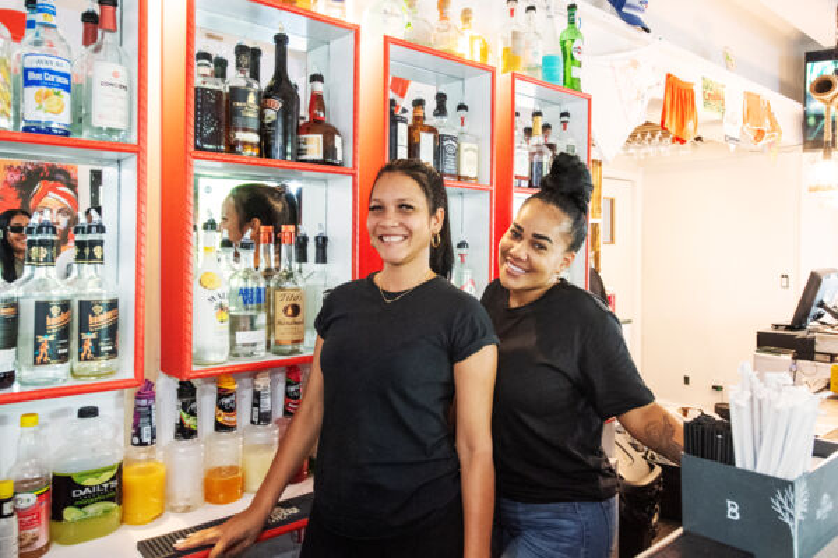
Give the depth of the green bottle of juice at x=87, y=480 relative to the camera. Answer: 171 centimeters
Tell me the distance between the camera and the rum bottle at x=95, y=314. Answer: 167 centimeters
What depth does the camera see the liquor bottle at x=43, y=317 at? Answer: 162 centimeters
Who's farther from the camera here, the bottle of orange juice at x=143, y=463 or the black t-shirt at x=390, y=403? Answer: the bottle of orange juice
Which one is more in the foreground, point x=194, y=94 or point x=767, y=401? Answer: point x=767, y=401
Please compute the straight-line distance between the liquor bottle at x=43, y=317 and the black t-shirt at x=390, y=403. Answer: 71 centimeters
